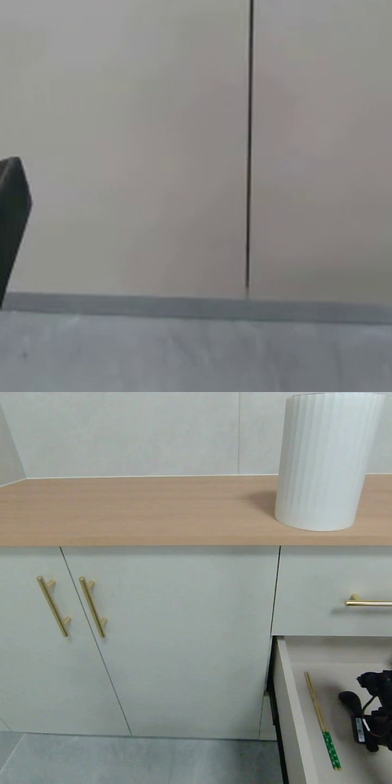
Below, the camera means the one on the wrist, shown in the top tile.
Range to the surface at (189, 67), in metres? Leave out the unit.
0.570
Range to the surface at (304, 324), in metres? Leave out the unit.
0.917
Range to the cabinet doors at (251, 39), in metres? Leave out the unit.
0.548
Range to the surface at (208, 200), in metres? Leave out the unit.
0.687
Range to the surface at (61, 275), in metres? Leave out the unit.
0.797
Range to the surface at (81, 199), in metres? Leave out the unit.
0.698
